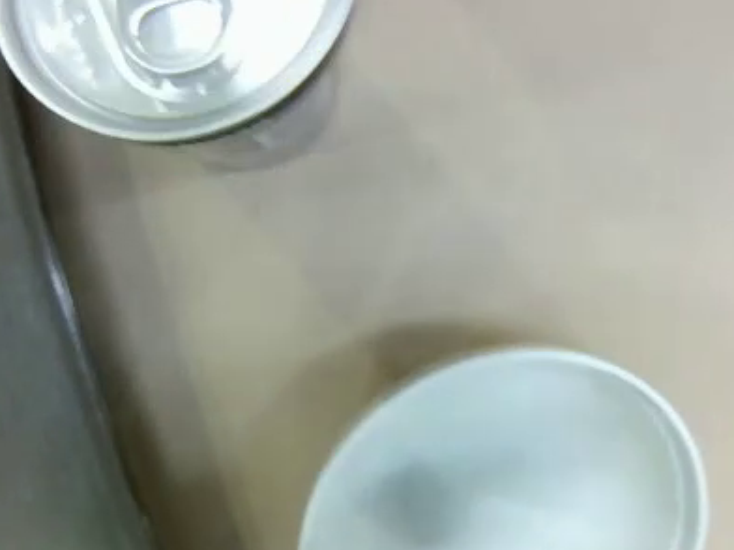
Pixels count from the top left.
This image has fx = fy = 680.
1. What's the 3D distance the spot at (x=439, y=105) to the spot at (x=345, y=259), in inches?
2.1 inches
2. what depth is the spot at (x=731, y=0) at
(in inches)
8.6 inches
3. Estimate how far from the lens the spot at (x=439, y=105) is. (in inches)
7.9 inches
